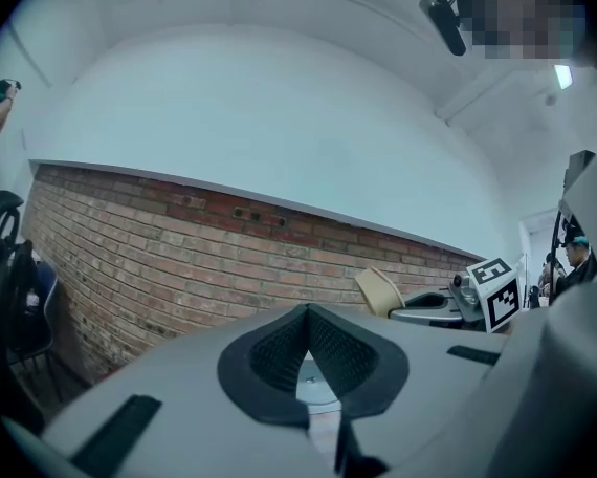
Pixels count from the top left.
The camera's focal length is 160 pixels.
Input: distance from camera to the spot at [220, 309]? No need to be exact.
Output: Around 0.60 m.
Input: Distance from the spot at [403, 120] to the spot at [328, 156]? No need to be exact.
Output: Estimated: 0.85 m.
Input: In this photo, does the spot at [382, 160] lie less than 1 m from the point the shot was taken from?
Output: yep
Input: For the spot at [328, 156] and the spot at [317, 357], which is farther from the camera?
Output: The spot at [328, 156] lies farther out.
